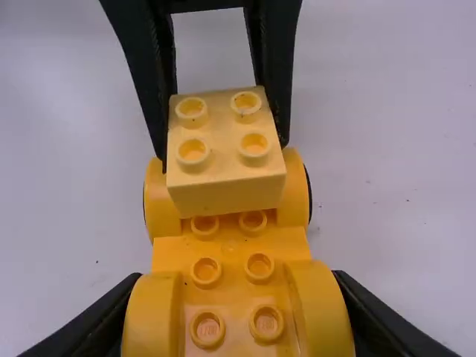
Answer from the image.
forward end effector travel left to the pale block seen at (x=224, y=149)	1.1 centimeters
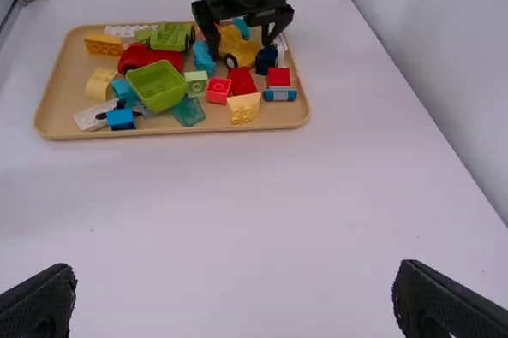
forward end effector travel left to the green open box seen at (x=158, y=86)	40.1 centimeters
